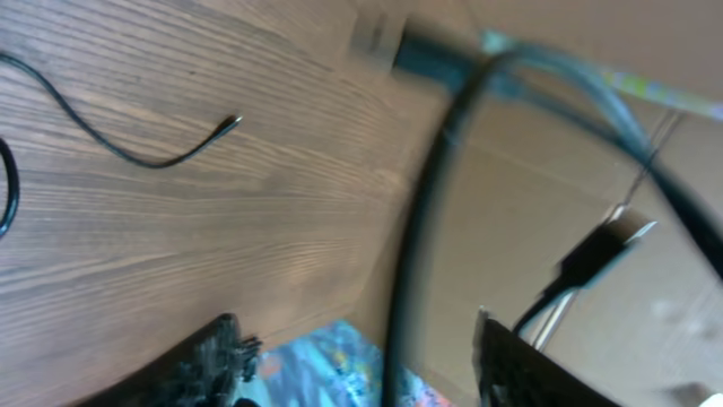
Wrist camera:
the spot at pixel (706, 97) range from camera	68.6 centimeters
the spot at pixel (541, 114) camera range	83.7 centimeters
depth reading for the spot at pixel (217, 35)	35.6 centimeters
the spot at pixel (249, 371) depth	67.0 centimeters
